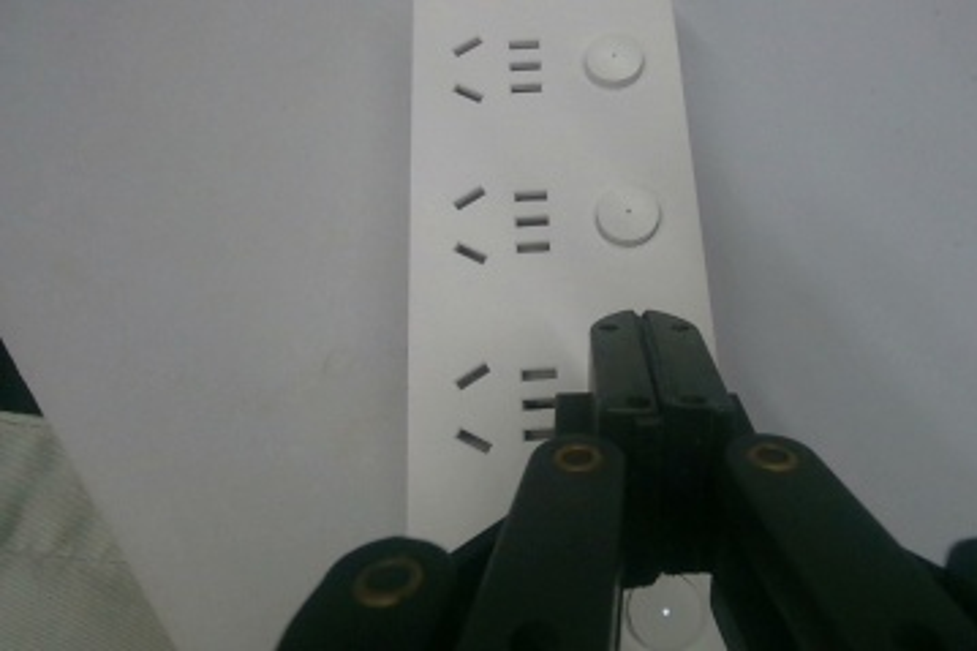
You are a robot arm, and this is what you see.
Treated as a south-up map, would the power strip lie to the north of the round button at (613, 58)? Answer: yes
If the image is revealed gradually from the bottom up, which of the round button at (613, 58) or the power strip appears first? Answer: the power strip
